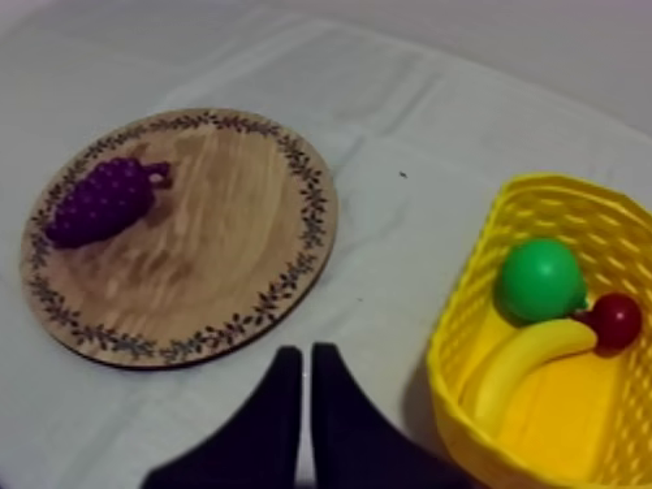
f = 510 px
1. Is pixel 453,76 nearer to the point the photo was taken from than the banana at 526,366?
No
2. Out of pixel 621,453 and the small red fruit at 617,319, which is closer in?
Pixel 621,453
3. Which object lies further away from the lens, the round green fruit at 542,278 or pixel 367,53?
Pixel 367,53
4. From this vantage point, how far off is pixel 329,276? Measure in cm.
42.2 centimeters
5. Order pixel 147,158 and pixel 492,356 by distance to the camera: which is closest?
Pixel 492,356
